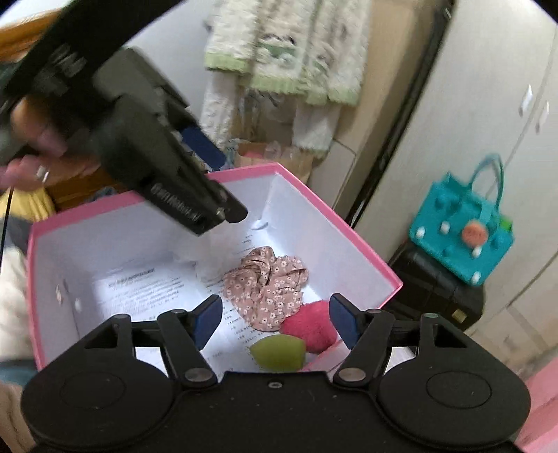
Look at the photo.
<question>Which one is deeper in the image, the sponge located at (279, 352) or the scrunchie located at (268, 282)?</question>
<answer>The scrunchie.</answer>
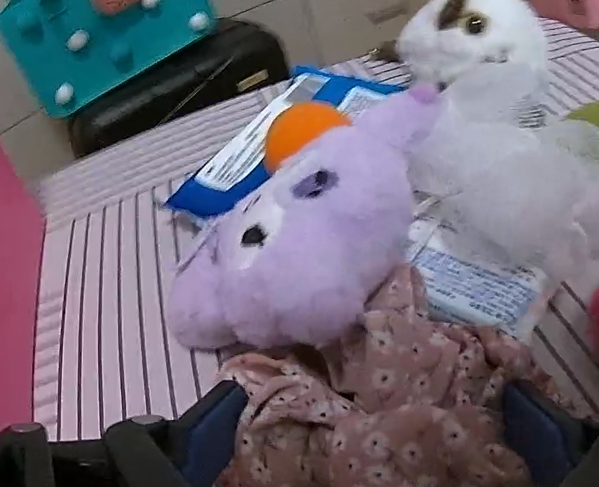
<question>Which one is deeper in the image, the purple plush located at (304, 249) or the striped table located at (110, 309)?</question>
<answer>The striped table.</answer>
